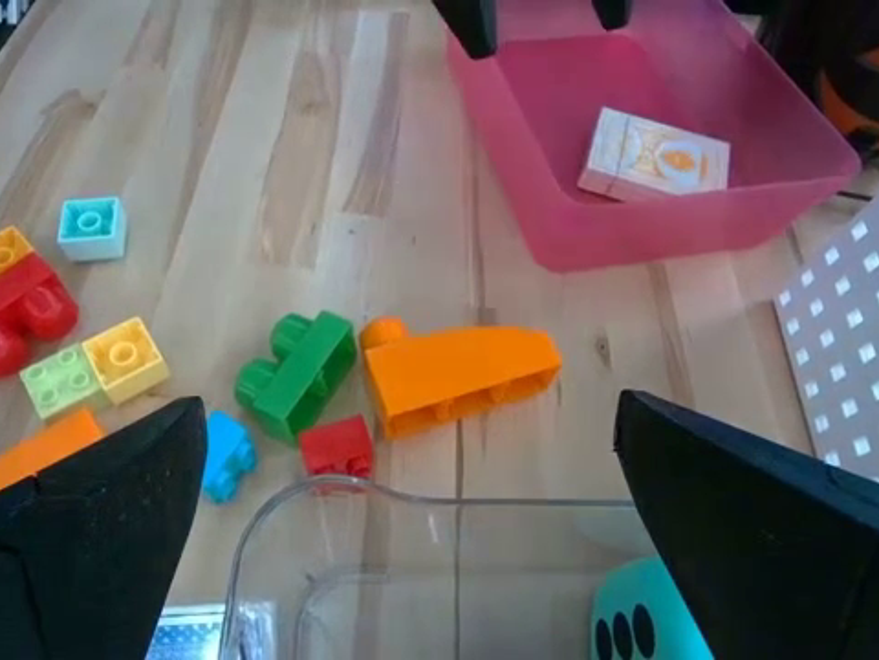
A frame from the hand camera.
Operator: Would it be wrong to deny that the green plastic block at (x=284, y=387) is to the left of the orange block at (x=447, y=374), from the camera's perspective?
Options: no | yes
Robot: yes
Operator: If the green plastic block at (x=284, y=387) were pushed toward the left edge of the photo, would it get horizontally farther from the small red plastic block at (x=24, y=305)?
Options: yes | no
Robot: no
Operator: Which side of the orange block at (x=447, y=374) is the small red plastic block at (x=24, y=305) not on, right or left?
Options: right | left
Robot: right
